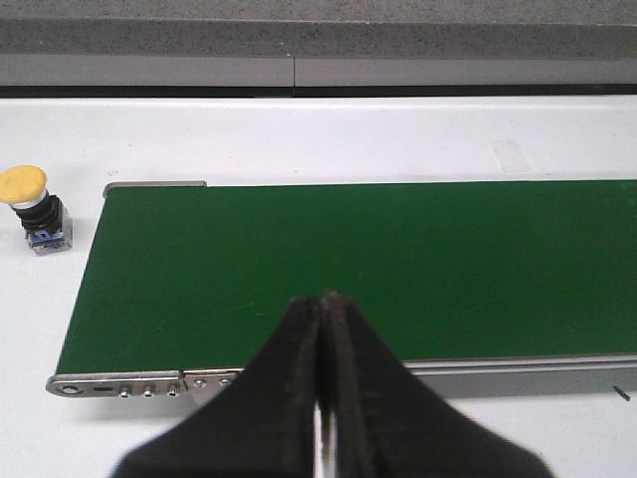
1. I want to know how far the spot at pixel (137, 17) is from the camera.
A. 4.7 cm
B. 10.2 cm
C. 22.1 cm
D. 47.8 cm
D
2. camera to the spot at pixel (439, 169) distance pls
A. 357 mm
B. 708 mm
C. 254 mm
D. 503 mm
D
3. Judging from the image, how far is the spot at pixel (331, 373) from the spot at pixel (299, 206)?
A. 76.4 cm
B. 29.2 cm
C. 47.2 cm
B
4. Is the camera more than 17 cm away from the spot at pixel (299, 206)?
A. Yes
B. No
A
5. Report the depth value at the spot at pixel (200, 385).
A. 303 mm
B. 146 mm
A
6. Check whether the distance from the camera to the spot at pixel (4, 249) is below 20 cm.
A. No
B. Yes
A
